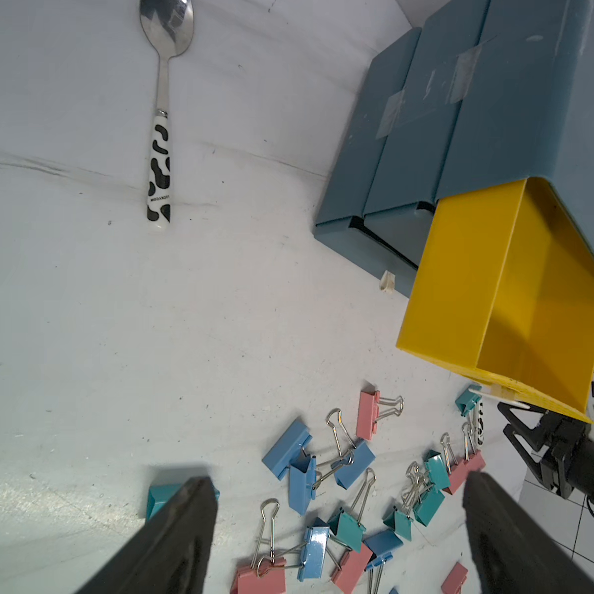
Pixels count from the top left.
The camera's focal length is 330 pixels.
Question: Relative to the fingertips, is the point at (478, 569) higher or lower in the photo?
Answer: lower

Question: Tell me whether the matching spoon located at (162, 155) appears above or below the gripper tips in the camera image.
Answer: above

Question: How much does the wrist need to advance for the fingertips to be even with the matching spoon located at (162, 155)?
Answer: roughly 211 millimeters

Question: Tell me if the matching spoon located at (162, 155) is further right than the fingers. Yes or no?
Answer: no

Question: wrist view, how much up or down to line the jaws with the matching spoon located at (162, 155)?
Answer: 65 millimeters up

